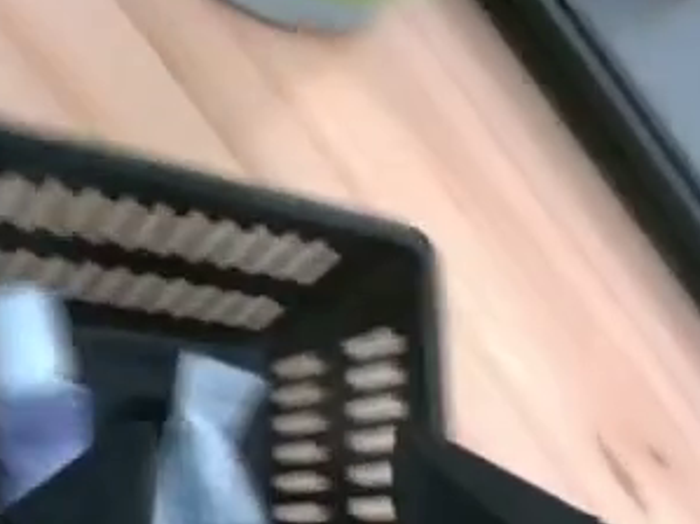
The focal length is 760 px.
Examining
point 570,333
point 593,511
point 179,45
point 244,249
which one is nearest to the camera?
point 244,249

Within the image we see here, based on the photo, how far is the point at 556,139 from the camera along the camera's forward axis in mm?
297

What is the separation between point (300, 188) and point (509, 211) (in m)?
0.082

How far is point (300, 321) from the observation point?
0.570 feet

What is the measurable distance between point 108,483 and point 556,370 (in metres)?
0.200

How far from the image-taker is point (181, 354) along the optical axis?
16.8 cm

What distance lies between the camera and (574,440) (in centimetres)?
25.0

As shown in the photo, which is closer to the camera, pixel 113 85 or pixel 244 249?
pixel 244 249

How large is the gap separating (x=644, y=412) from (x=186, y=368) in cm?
17.6

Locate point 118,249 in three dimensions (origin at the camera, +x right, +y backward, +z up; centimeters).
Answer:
(-4.5, -14.2, 0.3)

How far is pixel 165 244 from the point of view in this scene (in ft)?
0.472

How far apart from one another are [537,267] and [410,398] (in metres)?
0.125

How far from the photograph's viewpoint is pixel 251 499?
0.155m

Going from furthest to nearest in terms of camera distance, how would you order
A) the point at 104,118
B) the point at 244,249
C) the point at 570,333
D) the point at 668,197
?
the point at 668,197 > the point at 570,333 > the point at 104,118 > the point at 244,249

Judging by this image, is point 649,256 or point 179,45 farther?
point 649,256

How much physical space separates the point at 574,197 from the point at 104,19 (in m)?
0.176

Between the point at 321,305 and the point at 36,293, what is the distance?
0.063 m

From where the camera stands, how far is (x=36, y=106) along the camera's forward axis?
18.3 centimetres

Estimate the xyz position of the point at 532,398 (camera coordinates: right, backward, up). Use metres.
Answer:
(0.055, -0.245, -0.043)

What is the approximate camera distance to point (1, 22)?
186 millimetres

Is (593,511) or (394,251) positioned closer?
(394,251)

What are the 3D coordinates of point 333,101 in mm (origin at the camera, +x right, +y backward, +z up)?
(-6, -241, 49)

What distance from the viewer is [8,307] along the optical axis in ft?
0.425
